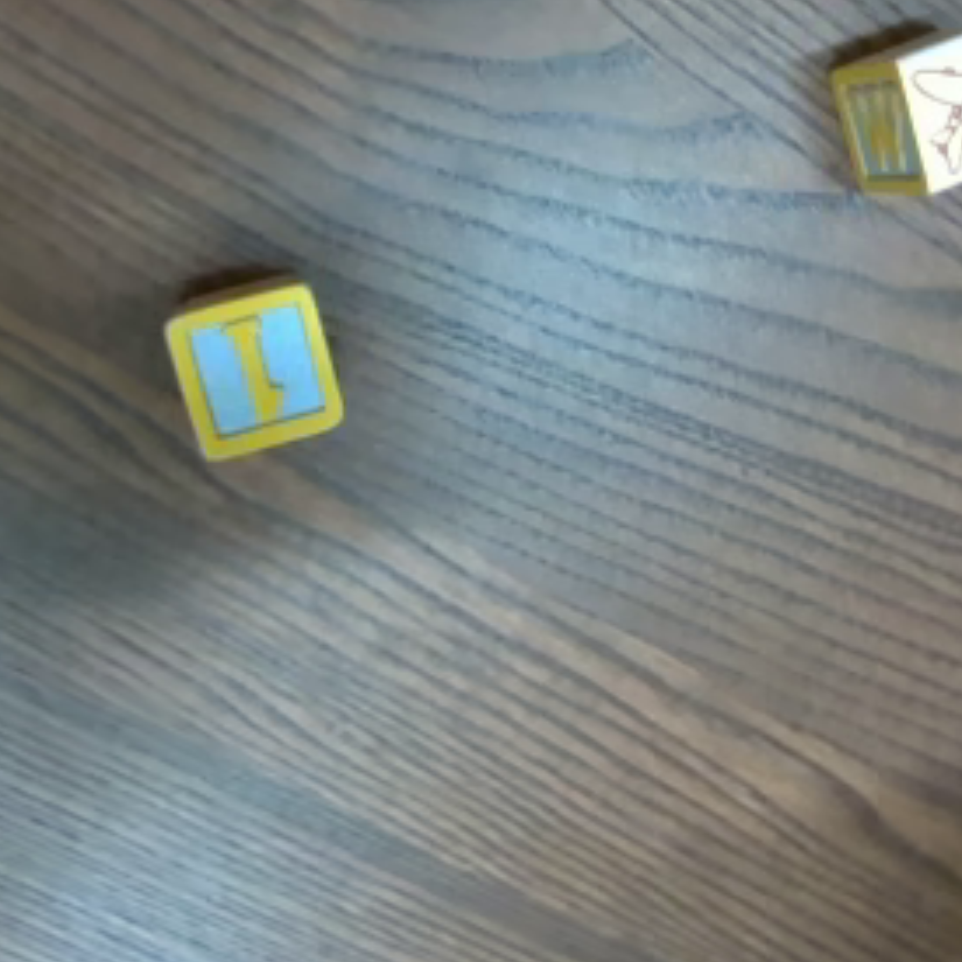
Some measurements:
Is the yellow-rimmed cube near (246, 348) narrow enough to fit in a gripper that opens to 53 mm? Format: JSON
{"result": true}

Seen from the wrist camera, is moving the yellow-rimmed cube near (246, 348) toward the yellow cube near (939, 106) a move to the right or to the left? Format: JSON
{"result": "right"}

